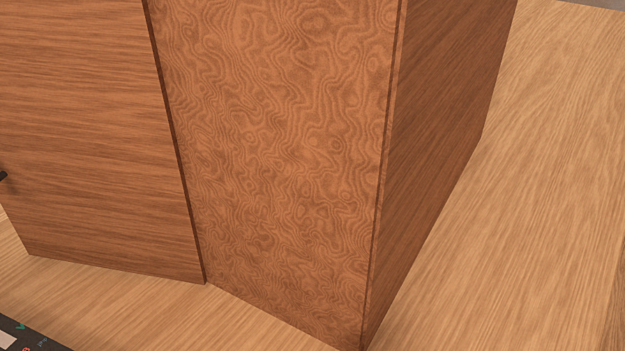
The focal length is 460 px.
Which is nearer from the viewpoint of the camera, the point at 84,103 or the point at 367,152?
the point at 367,152

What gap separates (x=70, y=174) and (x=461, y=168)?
0.549m

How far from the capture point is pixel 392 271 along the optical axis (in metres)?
0.488

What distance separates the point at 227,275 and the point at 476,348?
29.0 cm

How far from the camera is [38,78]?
42.4 cm

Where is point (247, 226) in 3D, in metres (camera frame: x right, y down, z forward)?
(-0.066, 0.052, 0.464)

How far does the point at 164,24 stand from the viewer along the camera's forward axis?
368mm

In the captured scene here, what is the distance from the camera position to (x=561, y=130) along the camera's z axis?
0.857m

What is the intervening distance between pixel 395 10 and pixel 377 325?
363mm

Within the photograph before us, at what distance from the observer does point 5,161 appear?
1.653 feet

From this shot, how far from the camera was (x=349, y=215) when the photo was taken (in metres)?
0.378

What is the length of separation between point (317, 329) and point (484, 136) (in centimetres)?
51.6

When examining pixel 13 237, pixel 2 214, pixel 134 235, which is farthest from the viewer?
pixel 2 214

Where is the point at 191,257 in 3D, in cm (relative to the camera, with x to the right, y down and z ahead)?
(-14.2, 9.6, 54.0)

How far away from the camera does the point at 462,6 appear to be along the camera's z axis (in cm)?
38.8

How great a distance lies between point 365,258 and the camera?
39.7 cm

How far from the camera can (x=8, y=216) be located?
564 mm

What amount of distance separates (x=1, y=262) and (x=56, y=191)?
0.576ft

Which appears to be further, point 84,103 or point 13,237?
point 13,237

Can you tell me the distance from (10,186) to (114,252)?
13.7 centimetres

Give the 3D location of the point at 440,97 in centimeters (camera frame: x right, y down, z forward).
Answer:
(11.8, -7.2, 42.4)

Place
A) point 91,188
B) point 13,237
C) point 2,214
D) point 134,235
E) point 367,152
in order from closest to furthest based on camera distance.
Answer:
point 367,152 → point 91,188 → point 134,235 → point 13,237 → point 2,214
